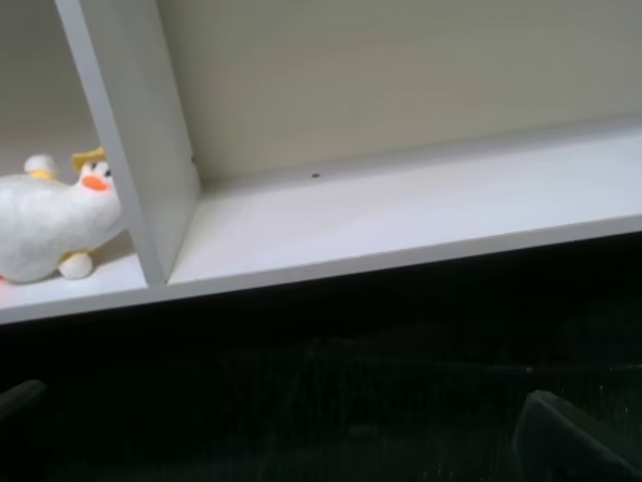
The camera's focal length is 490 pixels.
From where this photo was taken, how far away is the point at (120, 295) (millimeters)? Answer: It's roughly 312 mm from the lens.
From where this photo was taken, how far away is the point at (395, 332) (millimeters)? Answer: It's roughly 376 mm from the lens.
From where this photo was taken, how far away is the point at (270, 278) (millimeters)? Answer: It's roughly 311 mm from the lens.
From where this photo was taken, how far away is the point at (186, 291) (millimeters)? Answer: It's roughly 311 mm from the lens.
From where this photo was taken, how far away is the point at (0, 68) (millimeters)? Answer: It's roughly 393 mm from the lens.
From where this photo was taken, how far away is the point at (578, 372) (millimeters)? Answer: It's roughly 320 mm from the lens.
